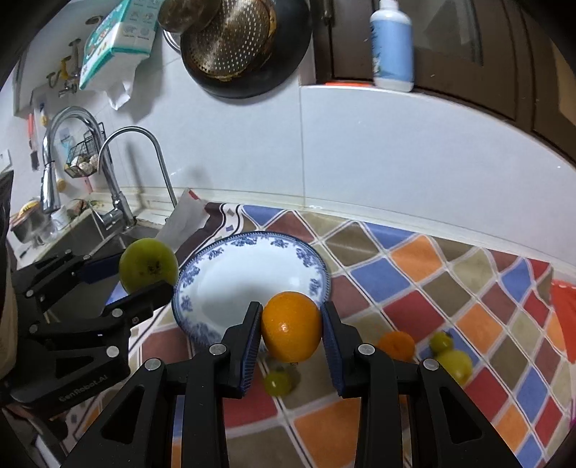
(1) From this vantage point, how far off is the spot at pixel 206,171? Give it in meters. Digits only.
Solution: 0.412
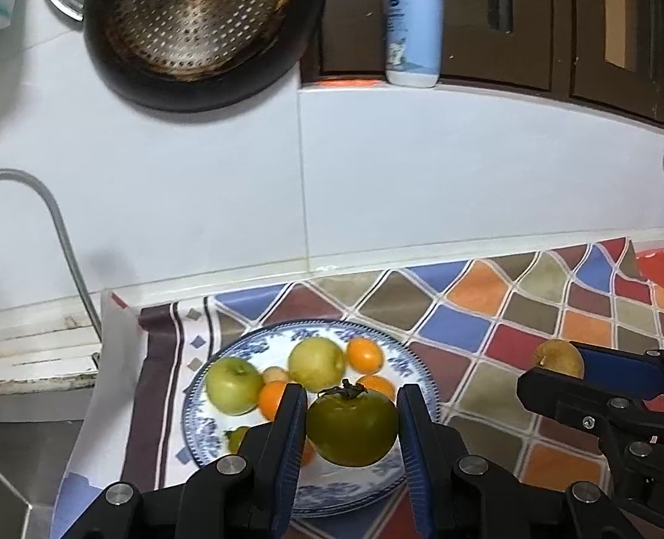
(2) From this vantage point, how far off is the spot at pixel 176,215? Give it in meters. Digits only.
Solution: 0.372
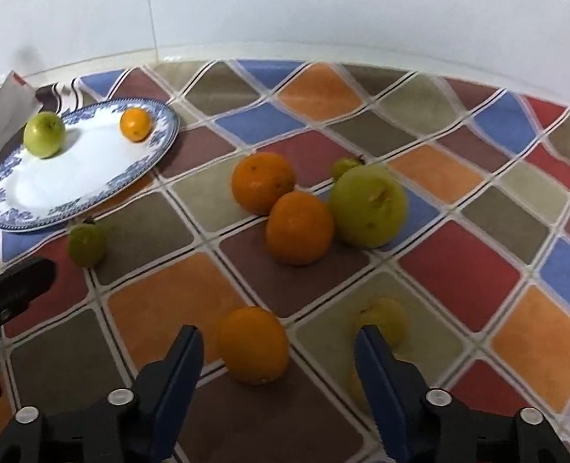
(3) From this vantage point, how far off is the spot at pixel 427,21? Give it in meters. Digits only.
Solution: 0.291
